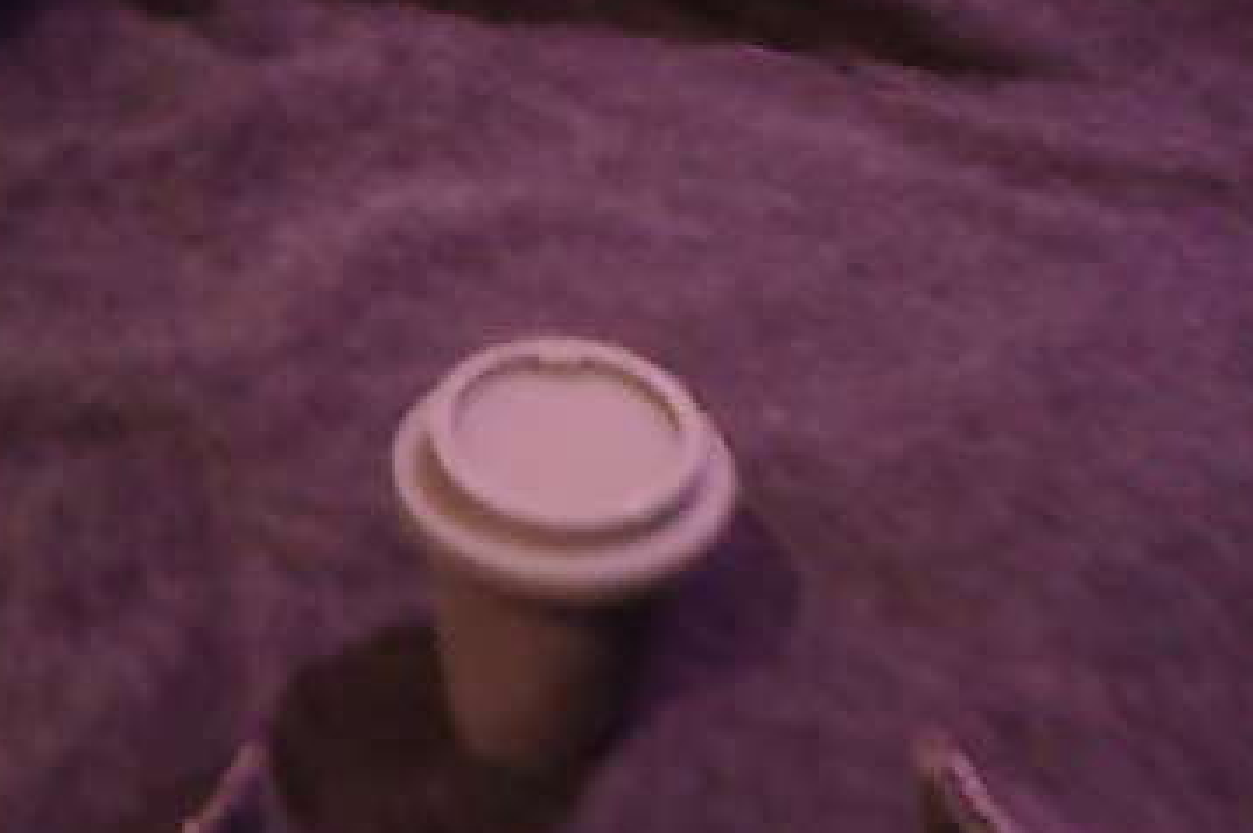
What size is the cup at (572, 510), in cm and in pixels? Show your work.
Physical size ≈ 4.3 cm
Endpoints: (531, 341), (622, 711)
Apparent size = √((622 − 531)² + (711 − 341)²) = 381 px
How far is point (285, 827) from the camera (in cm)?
16.8
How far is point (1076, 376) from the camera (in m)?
0.243
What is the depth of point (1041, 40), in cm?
32.3
